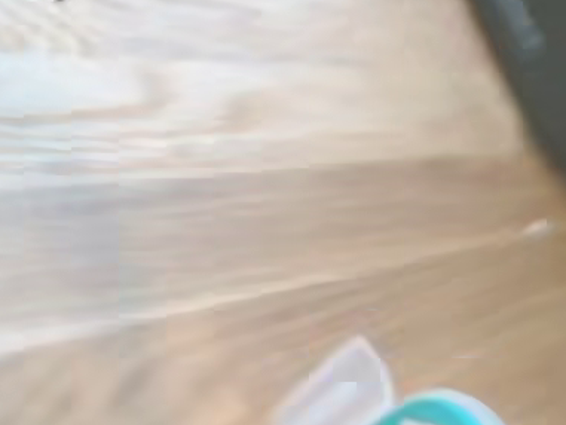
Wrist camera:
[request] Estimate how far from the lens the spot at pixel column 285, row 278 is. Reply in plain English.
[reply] The range from the camera to the spot at pixel column 285, row 278 is 13.9 in.
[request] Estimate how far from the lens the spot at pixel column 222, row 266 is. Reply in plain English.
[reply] The range from the camera to the spot at pixel column 222, row 266 is 13.2 in.
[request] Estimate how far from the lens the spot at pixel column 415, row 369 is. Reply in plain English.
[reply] The range from the camera to the spot at pixel column 415, row 369 is 14.7 in.
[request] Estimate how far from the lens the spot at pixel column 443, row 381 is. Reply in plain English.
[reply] The range from the camera to the spot at pixel column 443, row 381 is 14.9 in.
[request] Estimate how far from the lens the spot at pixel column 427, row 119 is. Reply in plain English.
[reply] The range from the camera to the spot at pixel column 427, row 119 is 18.4 in.
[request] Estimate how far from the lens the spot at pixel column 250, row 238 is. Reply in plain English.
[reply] The range from the camera to the spot at pixel column 250, row 238 is 13.8 in.
